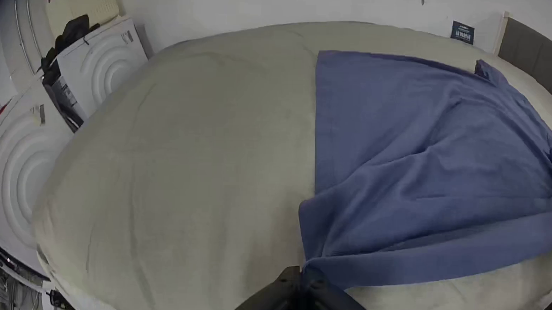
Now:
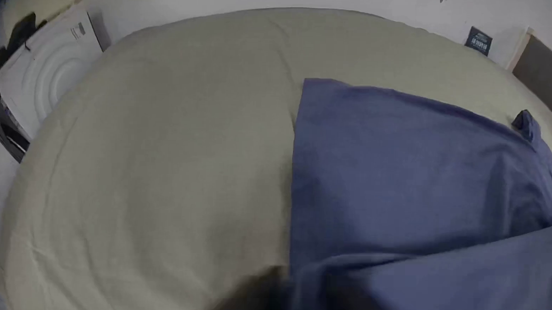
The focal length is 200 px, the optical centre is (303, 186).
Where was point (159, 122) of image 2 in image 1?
[238, 70]
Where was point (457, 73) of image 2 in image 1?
[428, 49]
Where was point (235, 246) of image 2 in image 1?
[293, 94]
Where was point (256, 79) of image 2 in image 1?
[293, 53]
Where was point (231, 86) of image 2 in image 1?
[279, 56]
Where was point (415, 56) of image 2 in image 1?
[393, 41]
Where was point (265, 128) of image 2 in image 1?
[302, 66]
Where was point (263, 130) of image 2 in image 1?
[301, 67]
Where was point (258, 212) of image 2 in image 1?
[303, 86]
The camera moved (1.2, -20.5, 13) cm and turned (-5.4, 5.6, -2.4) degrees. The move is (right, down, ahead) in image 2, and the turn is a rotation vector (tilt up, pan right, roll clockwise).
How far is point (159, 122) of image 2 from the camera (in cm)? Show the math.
Same point in image 1: (238, 70)
Lens distortion: too large to triangulate
Depth ≈ 19.0 cm
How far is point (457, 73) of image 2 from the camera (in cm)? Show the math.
Same point in image 1: (428, 49)
Lens distortion: too large to triangulate
Depth ≈ 32.8 cm
